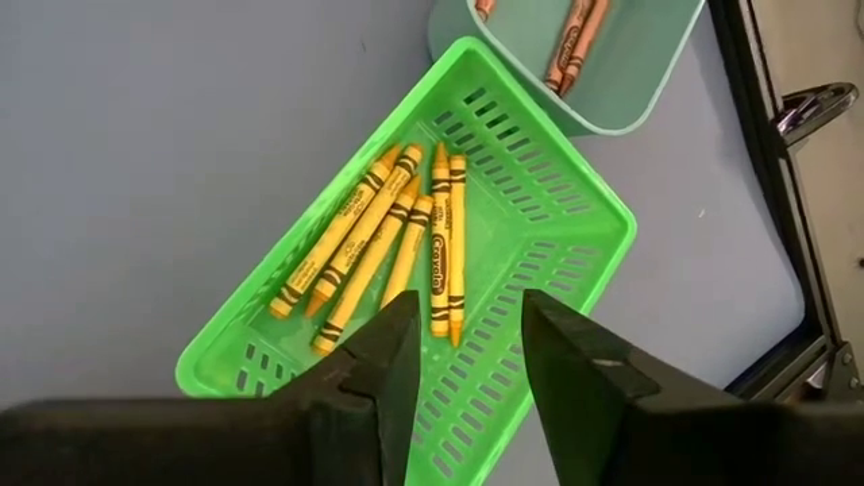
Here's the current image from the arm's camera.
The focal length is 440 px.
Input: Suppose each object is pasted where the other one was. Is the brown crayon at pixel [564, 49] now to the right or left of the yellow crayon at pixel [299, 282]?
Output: left
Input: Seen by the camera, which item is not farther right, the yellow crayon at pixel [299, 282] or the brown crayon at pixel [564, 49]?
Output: the yellow crayon
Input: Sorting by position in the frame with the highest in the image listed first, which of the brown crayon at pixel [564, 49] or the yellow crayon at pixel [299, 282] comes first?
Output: the brown crayon
